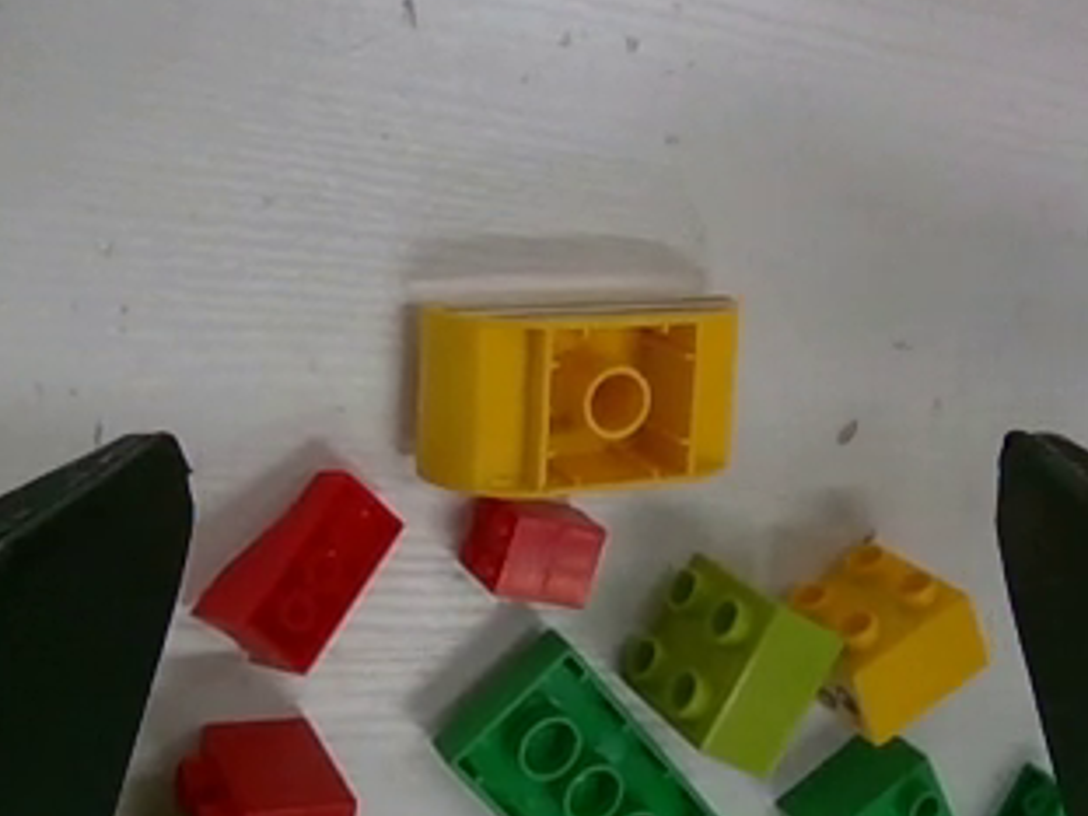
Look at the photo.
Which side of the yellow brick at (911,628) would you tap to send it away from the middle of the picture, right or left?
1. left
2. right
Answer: 1. left
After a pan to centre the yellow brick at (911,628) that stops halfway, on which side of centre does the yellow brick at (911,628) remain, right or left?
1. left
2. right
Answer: 2. right
